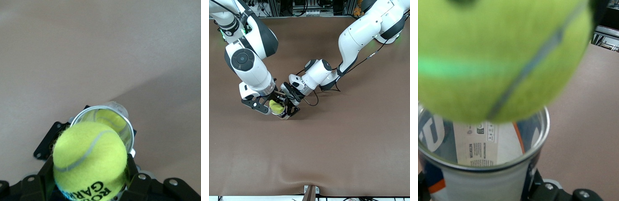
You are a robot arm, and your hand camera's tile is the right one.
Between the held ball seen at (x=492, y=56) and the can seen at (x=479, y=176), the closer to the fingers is the can.
